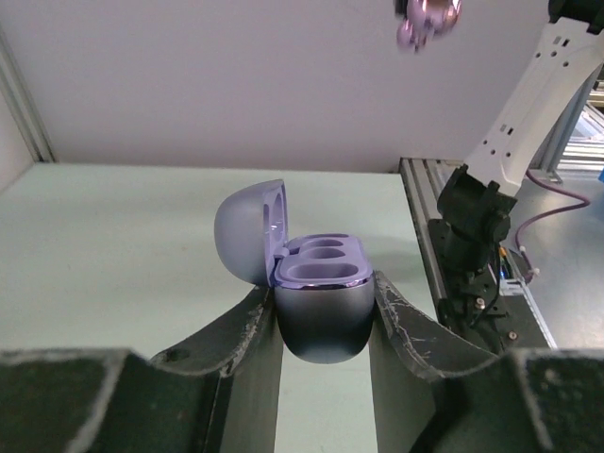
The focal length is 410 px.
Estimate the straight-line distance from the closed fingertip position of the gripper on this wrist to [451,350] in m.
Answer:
0.077

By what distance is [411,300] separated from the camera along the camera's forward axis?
1.753 ft

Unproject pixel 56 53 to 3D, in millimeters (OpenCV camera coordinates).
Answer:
(-426, -301, 737)

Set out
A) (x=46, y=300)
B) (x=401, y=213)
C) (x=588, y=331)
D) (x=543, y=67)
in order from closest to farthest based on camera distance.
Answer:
(x=543, y=67) < (x=588, y=331) < (x=46, y=300) < (x=401, y=213)

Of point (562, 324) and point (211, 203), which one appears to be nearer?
point (562, 324)

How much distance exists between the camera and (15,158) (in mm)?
790

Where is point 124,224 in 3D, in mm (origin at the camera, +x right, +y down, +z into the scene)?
(-281, -4, 667)

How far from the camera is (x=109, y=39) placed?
71.8cm

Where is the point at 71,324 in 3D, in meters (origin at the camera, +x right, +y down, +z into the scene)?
(-0.279, 0.119, 0.513)

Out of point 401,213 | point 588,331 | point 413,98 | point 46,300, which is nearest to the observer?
point 588,331

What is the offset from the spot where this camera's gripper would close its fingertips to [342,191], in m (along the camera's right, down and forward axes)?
(0.064, -0.084, 0.589)

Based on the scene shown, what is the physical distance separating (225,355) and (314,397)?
0.389 meters

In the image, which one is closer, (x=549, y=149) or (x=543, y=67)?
(x=543, y=67)

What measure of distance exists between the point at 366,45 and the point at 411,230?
0.330 metres

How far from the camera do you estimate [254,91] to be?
759 mm

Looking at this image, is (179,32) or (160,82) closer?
(179,32)

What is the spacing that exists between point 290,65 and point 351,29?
12.3 cm

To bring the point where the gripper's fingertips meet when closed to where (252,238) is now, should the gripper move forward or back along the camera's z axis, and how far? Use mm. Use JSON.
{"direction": "back", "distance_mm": 41}

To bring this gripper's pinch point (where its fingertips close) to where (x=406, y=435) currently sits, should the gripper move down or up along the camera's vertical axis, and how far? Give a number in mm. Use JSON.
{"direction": "down", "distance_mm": 18}

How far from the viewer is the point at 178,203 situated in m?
0.710

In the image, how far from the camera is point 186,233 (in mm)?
647

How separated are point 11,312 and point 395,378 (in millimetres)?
591

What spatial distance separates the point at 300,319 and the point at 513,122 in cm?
44.3

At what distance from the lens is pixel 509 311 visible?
0.508 metres

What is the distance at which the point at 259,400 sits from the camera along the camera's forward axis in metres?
0.093

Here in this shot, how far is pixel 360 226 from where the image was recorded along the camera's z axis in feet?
2.160

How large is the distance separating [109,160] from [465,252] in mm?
720
